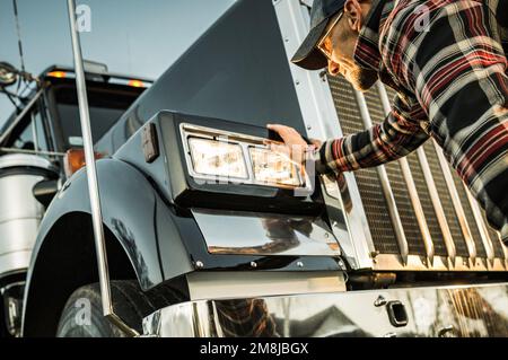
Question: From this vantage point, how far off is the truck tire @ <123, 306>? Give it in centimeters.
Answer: Around 278cm.

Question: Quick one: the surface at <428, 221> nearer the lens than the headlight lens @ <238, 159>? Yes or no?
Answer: No.

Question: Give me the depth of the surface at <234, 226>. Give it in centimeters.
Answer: Around 253cm.

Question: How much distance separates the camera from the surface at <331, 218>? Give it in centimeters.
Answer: Around 274cm.

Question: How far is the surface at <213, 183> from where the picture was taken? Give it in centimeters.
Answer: Around 254cm.

